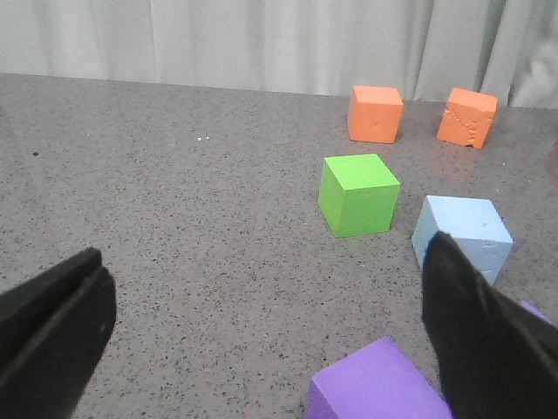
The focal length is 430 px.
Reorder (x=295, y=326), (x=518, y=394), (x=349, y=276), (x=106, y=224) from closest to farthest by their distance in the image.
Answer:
(x=518, y=394) → (x=295, y=326) → (x=349, y=276) → (x=106, y=224)

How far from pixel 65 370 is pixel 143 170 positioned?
1.529ft

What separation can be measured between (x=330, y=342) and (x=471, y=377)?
0.892 feet

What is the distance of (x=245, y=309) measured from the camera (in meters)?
0.362

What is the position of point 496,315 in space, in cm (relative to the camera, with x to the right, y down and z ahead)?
(3.8, 2.2, 7.6)

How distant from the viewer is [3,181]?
490 mm

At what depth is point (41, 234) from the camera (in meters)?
0.422

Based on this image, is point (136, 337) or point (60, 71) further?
point (60, 71)

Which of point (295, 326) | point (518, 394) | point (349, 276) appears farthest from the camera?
point (349, 276)

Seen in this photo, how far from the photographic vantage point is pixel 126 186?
493 mm

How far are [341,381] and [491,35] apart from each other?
62.4cm

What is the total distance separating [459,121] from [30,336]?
61.8 centimetres

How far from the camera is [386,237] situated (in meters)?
0.446

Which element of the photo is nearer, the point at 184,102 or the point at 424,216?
the point at 424,216

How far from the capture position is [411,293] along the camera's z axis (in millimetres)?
386

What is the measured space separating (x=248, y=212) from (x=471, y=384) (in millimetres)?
392

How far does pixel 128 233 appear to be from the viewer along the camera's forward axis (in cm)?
43.0

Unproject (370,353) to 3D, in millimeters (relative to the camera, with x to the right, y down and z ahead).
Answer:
(56, 102, 267)

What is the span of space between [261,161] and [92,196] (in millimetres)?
204

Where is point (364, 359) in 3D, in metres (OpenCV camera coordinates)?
(0.052, 0.104, 0.264)

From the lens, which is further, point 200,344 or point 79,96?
point 79,96

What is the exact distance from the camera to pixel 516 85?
73.0cm

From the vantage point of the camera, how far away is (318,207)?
0.482m
